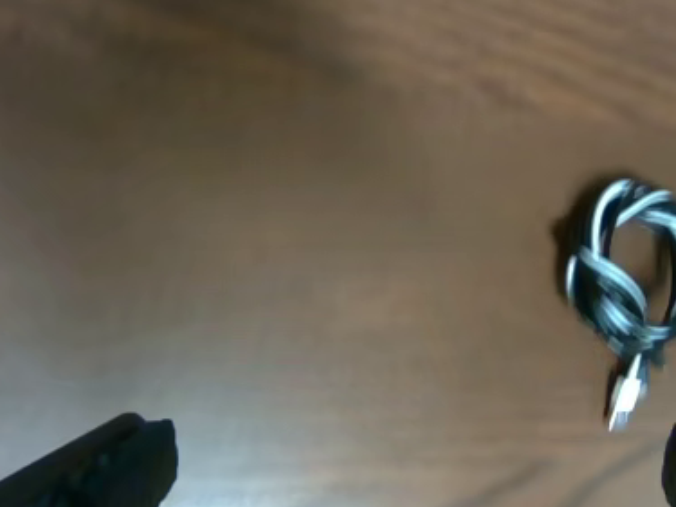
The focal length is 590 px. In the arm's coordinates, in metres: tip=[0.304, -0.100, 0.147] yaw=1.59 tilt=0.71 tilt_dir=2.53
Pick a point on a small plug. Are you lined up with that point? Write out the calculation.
Small plug: at (630, 388)
Where the gripper would land if lowered straight down: (241, 358)
Error right in the image ≈ 0.206 m
Error up in the image ≈ -0.023 m
Image right, in the arm's axes = (cos(yaw), sin(yaw)) = (cos(1.59), sin(1.59)) = (-0.019, 1.000)
Image up, in the arm's axes = (-sin(yaw), cos(yaw)) = (-1.000, -0.019)
Move = error right * image right + error up * image up = 0.206 * (-0.019, 1.000) + (-0.023) * (-1.000, -0.019) = (0.019, 0.206) m
Goal = tip + move = (0.304, -0.100) + (0.019, 0.206) = (0.323, 0.106) m
Distance to move = sqrt(0.019^2 + 0.206^2) = 0.207 m
Lined up (within 0.02 m)? 0.207 >= 0.02, so no
